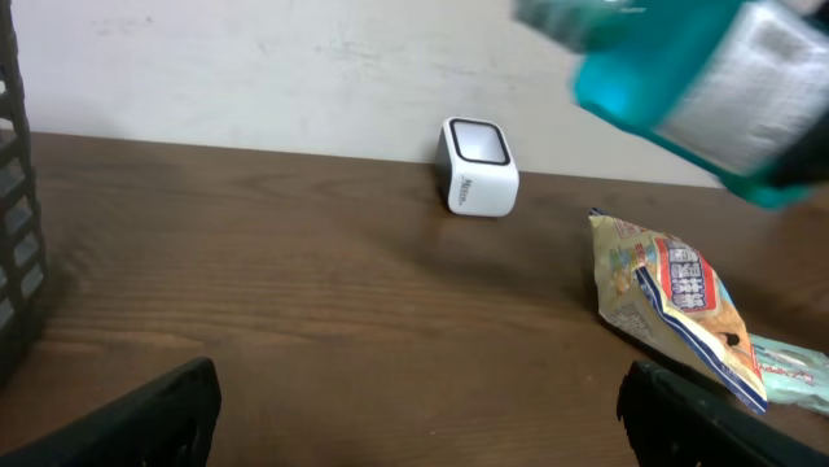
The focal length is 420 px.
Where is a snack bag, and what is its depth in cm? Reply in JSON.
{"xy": [663, 296], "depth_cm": 35.0}
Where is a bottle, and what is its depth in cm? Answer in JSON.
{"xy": [704, 75], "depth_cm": 17.9}
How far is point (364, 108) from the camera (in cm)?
58.0
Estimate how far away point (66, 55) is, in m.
0.475
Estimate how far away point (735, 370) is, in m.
0.314
